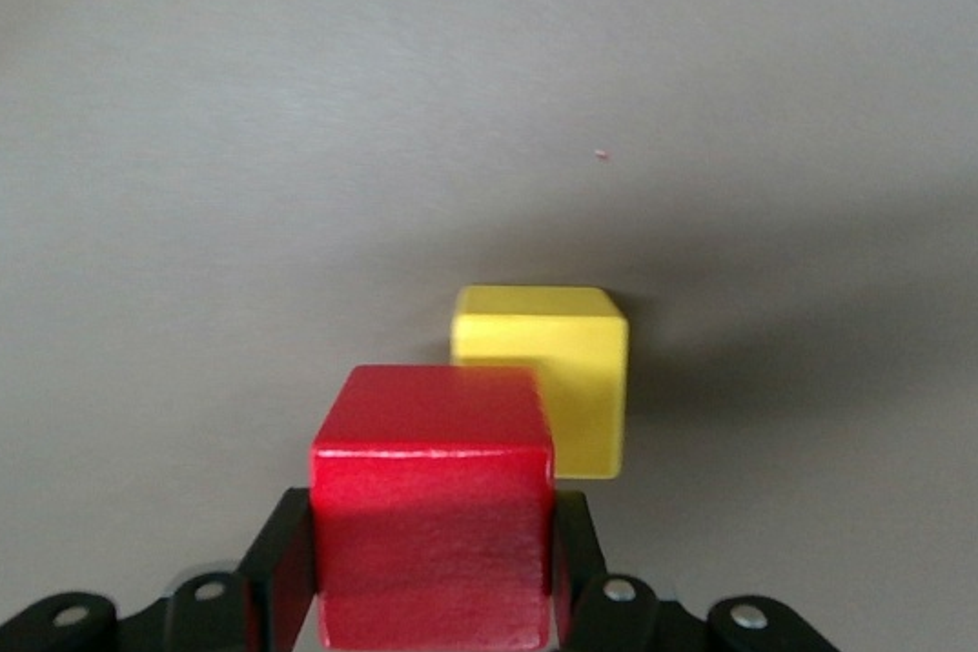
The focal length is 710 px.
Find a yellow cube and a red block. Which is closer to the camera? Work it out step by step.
Yellow cube: at (558, 330), depth ≈ 19.5 cm
Red block: at (428, 454), depth ≈ 14.3 cm
Depths: 14.3 < 19.5
Closer: red block
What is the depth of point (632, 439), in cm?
24.0
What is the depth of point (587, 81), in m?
0.223
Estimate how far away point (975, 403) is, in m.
0.235
